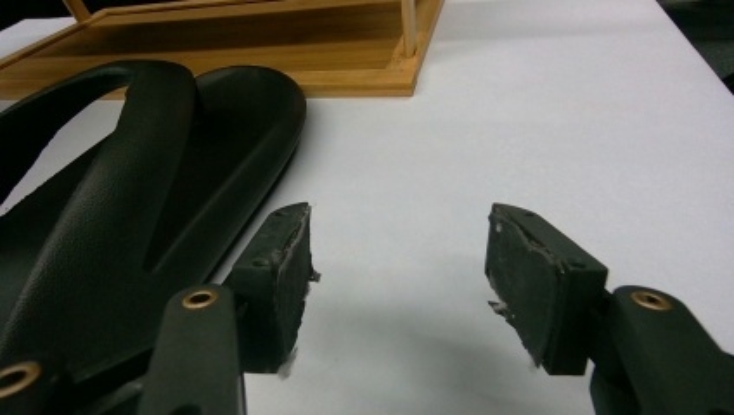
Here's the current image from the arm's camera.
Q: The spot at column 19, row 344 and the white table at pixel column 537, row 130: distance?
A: Approximately 21.8 centimetres
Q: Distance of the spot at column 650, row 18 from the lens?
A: Approximately 26.7 centimetres
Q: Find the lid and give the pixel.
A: I can't tell, because I don't see any lid.
